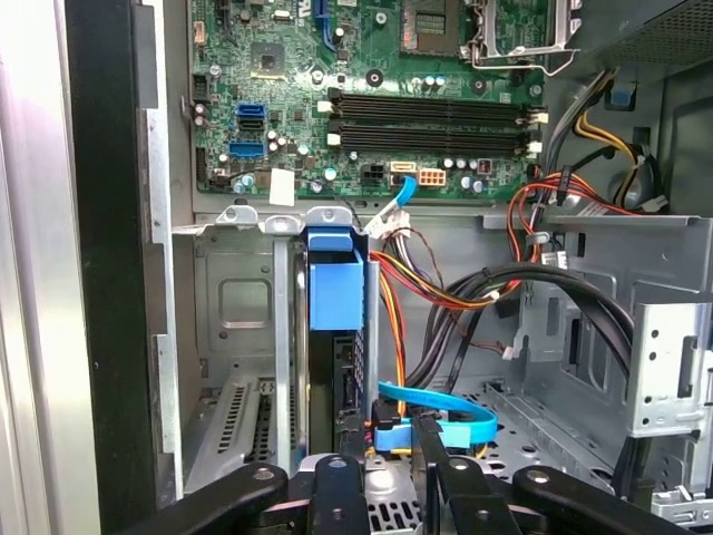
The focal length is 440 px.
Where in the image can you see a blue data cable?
(440, 407)

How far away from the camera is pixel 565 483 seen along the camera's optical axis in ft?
0.338

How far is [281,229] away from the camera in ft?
0.550

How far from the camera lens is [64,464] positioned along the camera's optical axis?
1.065ft

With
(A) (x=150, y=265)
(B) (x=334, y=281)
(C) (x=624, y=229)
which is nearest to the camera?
(A) (x=150, y=265)

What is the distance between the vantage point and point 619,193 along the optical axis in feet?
1.041

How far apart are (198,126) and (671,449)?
1.076 ft

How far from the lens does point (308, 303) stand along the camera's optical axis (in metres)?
0.177

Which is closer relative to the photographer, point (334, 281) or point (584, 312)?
point (334, 281)

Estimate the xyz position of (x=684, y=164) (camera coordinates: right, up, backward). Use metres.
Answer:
(0.250, 0.083, -0.332)

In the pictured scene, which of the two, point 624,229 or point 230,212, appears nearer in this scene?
point 230,212

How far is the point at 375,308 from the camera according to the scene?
188 mm

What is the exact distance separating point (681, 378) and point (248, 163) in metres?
0.271

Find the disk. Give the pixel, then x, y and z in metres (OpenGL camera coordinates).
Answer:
(335, 380), at (-0.009, -0.045, -0.184)

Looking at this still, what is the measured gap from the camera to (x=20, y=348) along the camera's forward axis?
1.018 feet

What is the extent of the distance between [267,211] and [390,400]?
0.512 ft

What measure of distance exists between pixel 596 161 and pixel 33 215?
16.52 inches

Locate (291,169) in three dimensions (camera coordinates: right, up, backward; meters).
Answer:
(-0.045, 0.071, -0.303)

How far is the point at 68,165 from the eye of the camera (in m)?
0.299
